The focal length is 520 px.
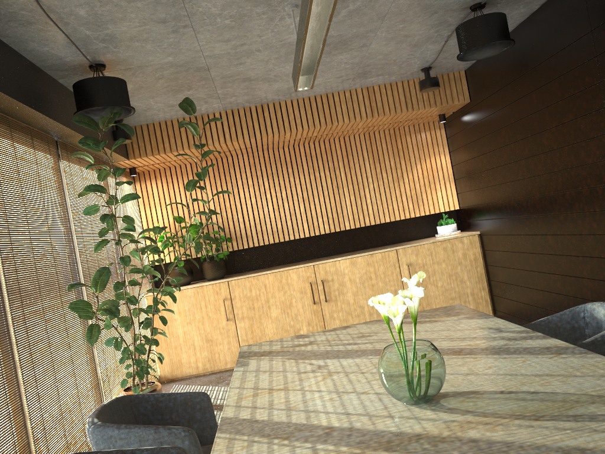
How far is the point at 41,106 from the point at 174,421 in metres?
2.75

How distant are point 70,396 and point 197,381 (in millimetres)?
2817

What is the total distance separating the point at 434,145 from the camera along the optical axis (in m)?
8.24

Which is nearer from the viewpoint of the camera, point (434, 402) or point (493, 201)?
point (434, 402)

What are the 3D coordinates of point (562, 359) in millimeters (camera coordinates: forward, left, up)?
(2483, -1231, -629)

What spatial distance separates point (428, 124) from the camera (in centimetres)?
828

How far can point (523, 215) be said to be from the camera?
20.5 ft

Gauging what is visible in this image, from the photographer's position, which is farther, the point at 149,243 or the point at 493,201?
the point at 149,243

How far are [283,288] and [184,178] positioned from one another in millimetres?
2288

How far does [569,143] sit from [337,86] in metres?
2.90

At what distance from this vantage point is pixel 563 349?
2.63 metres

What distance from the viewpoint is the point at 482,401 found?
2.16 meters

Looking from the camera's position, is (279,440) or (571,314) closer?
(279,440)

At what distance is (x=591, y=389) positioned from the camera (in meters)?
2.07

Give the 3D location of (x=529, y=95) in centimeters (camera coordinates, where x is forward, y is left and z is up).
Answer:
(563, -243, 141)

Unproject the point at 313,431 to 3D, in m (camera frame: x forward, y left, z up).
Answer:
(2.17, -0.05, -0.84)

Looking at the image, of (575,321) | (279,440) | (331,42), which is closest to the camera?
(279,440)

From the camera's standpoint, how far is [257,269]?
821 centimetres

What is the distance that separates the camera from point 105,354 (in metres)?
5.42

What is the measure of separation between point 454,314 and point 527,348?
1.18 m

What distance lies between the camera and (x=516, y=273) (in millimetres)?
6706

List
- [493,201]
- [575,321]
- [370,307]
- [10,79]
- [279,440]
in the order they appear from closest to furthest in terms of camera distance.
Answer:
[279,440]
[575,321]
[10,79]
[493,201]
[370,307]

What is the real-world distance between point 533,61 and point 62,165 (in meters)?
4.89
